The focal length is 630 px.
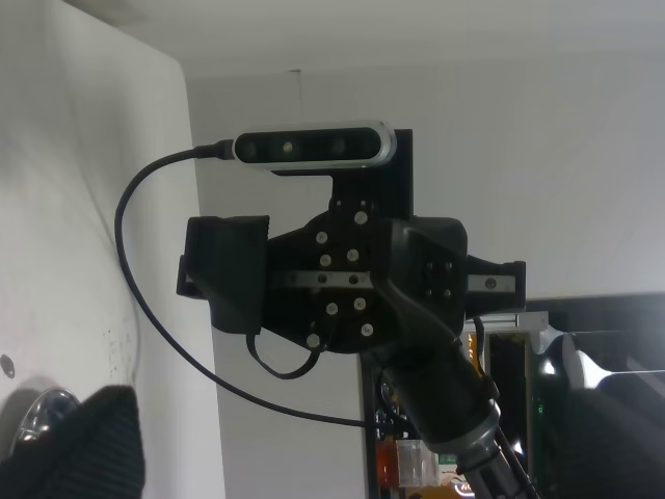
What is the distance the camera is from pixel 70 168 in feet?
1.429

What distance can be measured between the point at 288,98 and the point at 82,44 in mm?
297

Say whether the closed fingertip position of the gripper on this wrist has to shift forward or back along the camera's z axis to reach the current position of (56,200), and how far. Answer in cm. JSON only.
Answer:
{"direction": "forward", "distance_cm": 28.9}

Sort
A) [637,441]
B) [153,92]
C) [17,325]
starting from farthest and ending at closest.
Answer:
[153,92]
[17,325]
[637,441]

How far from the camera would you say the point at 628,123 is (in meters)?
0.748

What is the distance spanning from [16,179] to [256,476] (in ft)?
1.806

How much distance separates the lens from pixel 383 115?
0.743m

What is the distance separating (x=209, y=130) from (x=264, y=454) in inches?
16.01

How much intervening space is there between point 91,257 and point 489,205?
47.9 centimetres

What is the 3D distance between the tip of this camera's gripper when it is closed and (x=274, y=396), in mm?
674

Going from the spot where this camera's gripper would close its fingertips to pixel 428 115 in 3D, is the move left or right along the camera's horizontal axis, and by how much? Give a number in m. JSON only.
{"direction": "right", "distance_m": 0.103}

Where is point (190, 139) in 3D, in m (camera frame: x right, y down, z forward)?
(-0.171, -0.133, 0.736)

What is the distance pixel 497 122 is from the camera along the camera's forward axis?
2.456ft

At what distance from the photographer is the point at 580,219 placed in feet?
2.531

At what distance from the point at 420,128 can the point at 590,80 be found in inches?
8.00

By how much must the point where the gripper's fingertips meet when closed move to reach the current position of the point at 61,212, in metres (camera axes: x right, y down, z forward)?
(-0.185, -0.057, 0.294)

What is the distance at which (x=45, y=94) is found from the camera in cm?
41.2

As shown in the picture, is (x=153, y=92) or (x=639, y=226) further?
(x=639, y=226)

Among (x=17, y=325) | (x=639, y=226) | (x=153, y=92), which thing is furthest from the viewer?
(x=639, y=226)

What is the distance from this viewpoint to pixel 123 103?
0.542m

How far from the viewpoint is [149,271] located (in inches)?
22.34

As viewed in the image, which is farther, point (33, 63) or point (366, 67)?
point (366, 67)

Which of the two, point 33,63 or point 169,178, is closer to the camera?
point 33,63

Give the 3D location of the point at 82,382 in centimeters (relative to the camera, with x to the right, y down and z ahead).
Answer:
(-17.1, 8.6, 42.5)

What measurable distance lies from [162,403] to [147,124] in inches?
20.94

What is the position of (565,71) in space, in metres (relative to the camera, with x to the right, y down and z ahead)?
(0.264, -0.212, 0.737)

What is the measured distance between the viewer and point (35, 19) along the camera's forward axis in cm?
40.9
